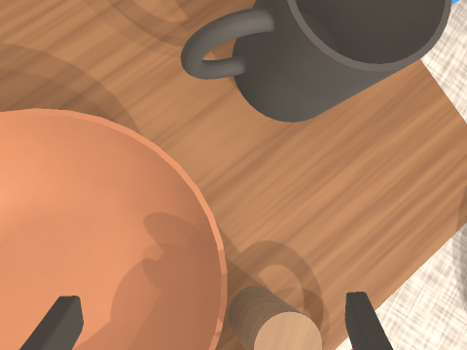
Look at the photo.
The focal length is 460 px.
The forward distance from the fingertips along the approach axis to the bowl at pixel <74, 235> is 12.6 centimeters.
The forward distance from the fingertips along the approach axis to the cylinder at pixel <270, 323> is 7.3 centimeters.
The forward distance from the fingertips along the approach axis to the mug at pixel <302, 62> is 9.8 centimeters.
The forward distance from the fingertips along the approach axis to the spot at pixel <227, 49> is 18.9 centimeters.
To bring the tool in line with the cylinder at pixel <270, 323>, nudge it right.
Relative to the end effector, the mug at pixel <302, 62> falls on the right.
